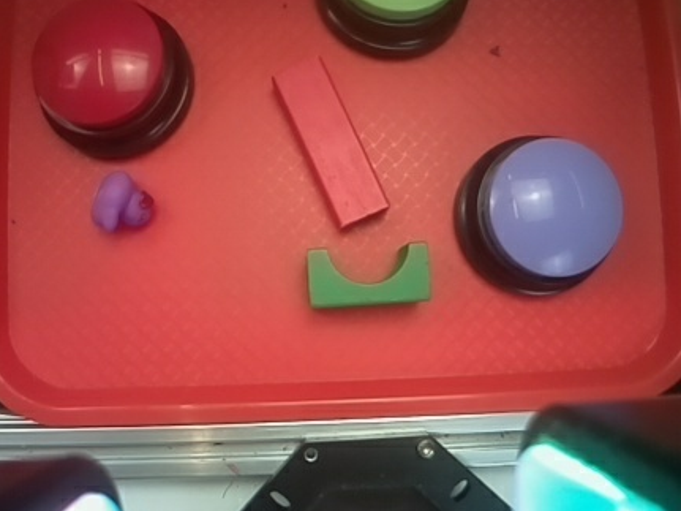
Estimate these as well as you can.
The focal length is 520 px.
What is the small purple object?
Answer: It looks like a small toy duck.
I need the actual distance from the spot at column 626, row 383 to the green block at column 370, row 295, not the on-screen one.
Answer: Approximately 15.0 cm
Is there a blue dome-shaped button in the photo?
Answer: Yes, there is a blue dome-shaped button with a black base.
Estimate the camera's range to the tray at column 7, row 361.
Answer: Approximately 26.6 cm
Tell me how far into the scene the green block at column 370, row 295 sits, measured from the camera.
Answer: Approximately 25.9 cm
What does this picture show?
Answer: A red tray seen from above holds several dome-topped buttons with black bases, a red block, a green block with a curved notch, and a small purple toy, with parts of a gripper at the bottom edge.
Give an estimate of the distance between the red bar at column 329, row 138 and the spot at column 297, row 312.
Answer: Approximately 9.4 cm
